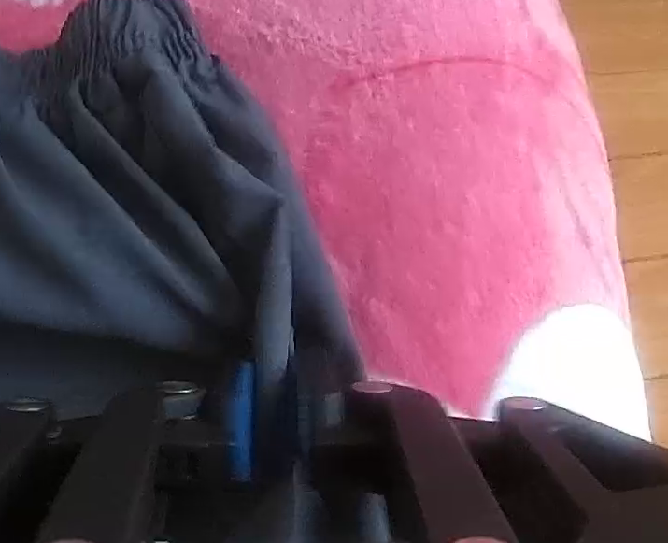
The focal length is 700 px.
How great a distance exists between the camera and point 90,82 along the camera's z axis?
0.17 metres

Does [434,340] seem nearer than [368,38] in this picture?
Yes

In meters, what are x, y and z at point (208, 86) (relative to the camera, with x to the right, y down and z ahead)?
(-0.035, -0.052, 0.191)

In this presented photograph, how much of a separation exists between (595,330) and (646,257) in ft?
1.83

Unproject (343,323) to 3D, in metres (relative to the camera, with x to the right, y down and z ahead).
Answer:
(0.002, 0.011, 0.151)

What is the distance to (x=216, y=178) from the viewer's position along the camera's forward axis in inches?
6.25

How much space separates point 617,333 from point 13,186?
16.6 cm

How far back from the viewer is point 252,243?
0.513ft

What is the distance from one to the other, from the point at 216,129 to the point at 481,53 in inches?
3.78

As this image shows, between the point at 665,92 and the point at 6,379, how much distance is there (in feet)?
2.67

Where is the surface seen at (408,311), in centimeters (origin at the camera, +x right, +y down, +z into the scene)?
(1.9, 1.0, 17.4)

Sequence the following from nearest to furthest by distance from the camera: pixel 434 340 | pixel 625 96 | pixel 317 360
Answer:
pixel 317 360 < pixel 434 340 < pixel 625 96

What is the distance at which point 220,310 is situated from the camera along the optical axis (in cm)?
15.6

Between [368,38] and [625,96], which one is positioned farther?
[625,96]

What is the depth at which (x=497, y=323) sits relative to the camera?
173mm

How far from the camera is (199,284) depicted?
0.515 feet

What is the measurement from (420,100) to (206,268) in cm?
8.8

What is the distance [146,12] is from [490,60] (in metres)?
0.11

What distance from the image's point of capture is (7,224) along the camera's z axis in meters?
0.16

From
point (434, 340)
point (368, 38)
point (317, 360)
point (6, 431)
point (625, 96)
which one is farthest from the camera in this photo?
point (625, 96)

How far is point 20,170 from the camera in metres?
0.16

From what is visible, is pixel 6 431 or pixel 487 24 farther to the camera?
pixel 487 24

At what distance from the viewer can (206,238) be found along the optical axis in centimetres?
16.0
